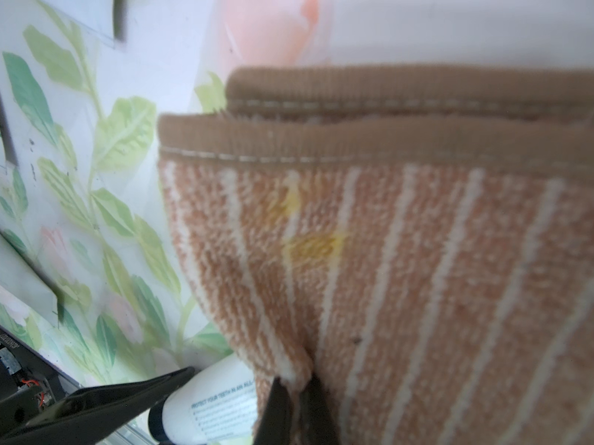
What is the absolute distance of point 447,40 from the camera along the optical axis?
0.217 feet

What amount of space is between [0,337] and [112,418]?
1.166 ft

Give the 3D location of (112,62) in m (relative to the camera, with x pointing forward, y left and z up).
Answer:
(0.113, 0.083, 0.067)

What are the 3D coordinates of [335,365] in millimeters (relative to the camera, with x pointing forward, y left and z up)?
(77, -12, -41)

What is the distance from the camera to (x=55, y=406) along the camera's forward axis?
0.447 ft

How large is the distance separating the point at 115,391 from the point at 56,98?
0.16 meters

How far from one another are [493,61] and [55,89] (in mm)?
194

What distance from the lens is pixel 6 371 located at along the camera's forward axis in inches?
12.24

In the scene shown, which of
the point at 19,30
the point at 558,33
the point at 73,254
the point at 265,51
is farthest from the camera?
the point at 73,254

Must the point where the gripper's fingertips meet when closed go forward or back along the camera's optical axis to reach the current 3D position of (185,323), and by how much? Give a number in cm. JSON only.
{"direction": "forward", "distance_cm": 5.7}

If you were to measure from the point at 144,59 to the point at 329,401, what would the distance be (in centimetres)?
14.1

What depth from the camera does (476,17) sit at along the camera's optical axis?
63 mm

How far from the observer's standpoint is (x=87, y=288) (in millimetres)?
190

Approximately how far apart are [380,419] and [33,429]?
16.1 centimetres

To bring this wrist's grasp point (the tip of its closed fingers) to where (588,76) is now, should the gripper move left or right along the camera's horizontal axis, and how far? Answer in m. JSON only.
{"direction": "right", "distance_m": 0.067}

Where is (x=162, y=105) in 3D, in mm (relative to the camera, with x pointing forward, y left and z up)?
(109, 59, 47)

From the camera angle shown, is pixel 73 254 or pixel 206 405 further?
pixel 73 254

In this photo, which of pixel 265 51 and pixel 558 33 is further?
pixel 265 51

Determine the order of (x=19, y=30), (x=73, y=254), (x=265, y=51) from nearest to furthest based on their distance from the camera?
(x=265, y=51)
(x=19, y=30)
(x=73, y=254)

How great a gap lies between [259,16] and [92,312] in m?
0.23

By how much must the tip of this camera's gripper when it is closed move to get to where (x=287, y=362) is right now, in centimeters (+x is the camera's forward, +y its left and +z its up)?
(-2.2, 0.3, 1.5)

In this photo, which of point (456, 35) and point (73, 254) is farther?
point (73, 254)

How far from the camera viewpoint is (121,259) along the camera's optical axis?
15.9 centimetres

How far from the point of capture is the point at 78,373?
0.26 meters

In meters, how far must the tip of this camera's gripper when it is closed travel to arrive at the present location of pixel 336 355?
0.03

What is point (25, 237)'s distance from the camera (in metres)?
0.21

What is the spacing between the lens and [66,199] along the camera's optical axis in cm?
16.3
